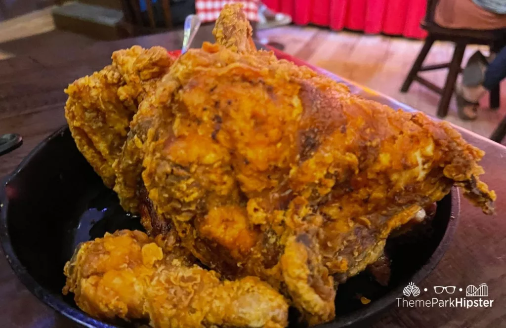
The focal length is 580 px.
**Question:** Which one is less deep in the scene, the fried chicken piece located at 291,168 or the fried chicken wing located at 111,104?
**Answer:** the fried chicken piece

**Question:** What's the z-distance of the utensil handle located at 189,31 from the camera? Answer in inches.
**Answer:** 19 in

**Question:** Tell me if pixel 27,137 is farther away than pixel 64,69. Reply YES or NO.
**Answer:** NO

